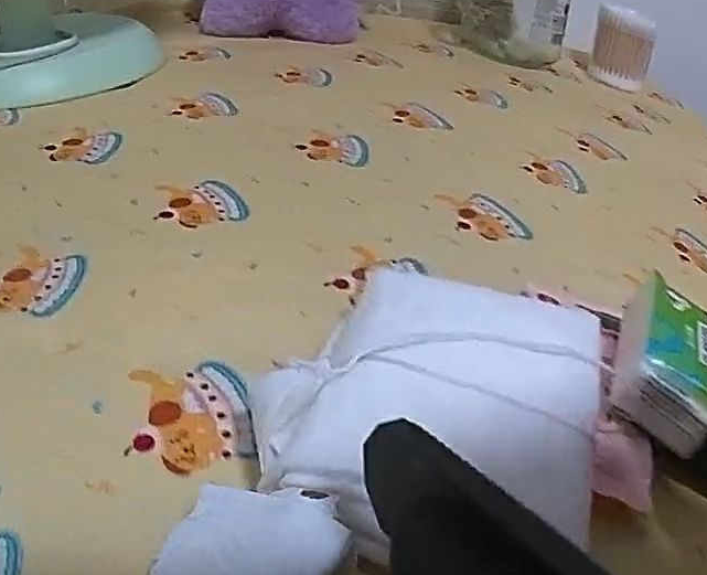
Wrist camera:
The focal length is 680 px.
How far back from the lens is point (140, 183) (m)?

0.274

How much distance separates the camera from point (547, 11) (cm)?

52.5

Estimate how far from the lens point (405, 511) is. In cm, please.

8.7

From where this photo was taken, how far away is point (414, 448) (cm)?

9.4

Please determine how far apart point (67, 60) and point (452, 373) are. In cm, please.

33.0

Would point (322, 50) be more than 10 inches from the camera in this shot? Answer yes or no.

Yes.

